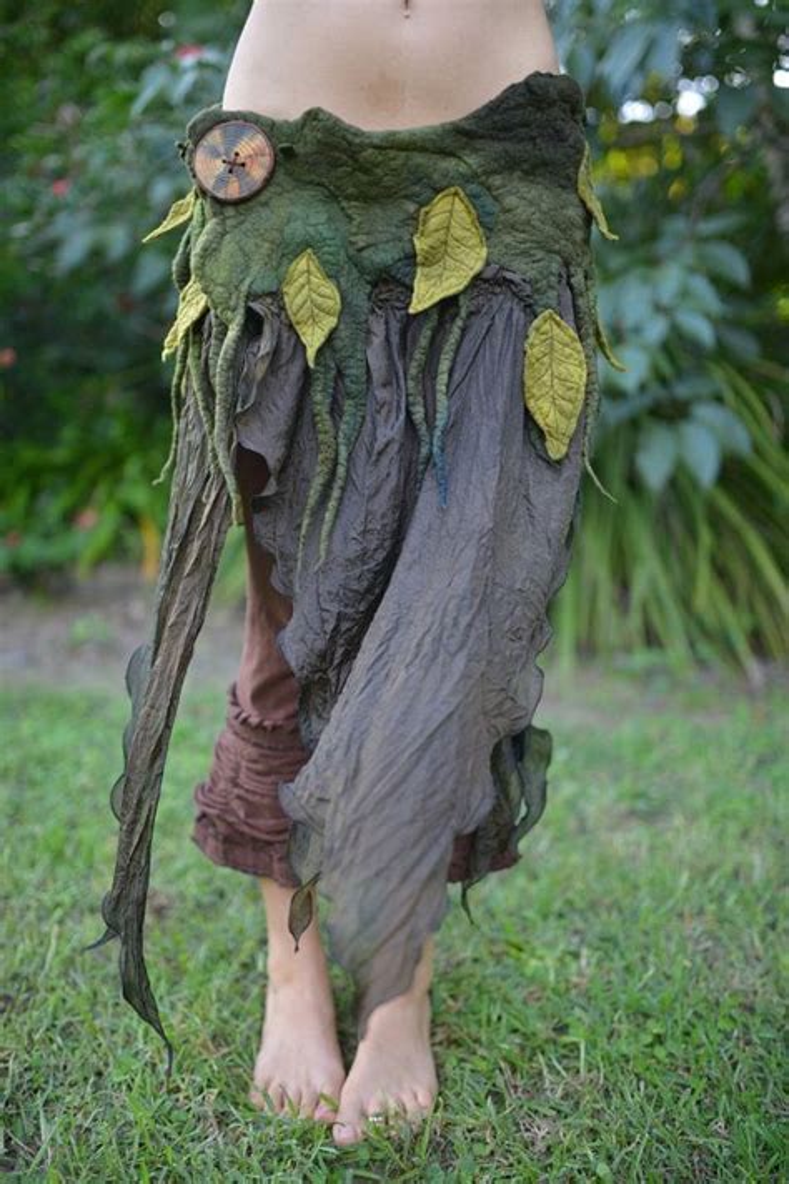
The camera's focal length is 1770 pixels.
If I'm looking through this camera, how far away is the yellow-green felt leaf near 555,378? [feet] Digits only.
5.1
If I'm looking through this camera, how far away is pixel 352,420? [feet] Digits only.
5.1
If I'm looking through this camera, how far away is the olive green felt waistband near 377,237? [feet] Digits only.
5.0
